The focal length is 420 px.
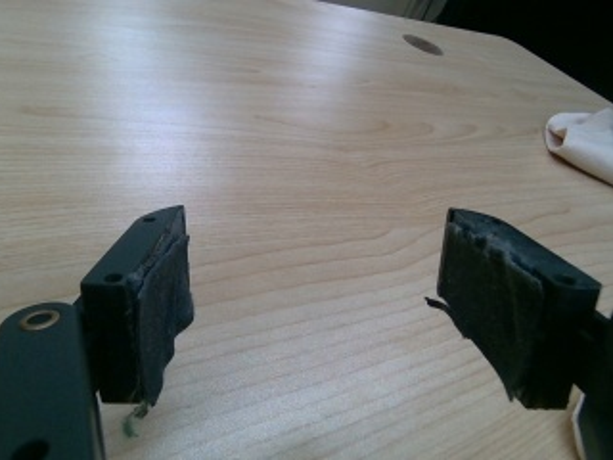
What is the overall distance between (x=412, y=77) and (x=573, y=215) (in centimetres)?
17.8

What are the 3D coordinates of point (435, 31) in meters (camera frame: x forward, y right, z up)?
(0.553, 0.167, 0.259)

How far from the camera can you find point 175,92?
0.225 meters

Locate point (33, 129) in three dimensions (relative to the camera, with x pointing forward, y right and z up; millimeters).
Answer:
(165, -115, 43)

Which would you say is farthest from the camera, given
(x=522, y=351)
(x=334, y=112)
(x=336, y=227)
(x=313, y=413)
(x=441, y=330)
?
(x=334, y=112)

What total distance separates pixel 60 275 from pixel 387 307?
4.60 inches

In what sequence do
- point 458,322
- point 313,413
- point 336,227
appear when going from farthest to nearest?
point 336,227 → point 313,413 → point 458,322

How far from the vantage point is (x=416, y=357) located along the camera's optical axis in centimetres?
15.2

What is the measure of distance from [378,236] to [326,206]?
0.091 feet

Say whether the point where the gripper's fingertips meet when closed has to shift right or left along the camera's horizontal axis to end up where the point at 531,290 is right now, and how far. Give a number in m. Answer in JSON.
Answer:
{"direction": "right", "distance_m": 0.038}

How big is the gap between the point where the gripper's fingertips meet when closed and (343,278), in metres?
0.057

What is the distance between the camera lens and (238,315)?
13.7 centimetres

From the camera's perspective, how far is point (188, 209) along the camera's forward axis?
0.538ft

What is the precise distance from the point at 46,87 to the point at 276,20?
9.57 inches

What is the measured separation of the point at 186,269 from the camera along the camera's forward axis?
0.096m

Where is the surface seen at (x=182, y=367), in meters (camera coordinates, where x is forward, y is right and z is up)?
(0.118, -0.036, -0.040)

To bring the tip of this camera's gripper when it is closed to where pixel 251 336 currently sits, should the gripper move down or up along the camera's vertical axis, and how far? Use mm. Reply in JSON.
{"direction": "down", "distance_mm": 28}

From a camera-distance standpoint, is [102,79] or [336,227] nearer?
[336,227]

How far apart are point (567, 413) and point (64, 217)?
0.625 ft

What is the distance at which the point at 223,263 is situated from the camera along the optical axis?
150 millimetres

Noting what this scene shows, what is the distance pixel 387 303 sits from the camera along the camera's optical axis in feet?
0.542

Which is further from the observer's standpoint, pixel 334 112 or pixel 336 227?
pixel 334 112

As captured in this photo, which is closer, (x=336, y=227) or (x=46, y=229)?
(x=46, y=229)

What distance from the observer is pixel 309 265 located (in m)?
0.166

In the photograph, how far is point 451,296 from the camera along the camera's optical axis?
0.103m

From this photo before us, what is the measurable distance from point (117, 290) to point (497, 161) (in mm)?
297

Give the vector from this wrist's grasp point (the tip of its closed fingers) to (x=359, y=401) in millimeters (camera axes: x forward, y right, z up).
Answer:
(17, 15, -47)
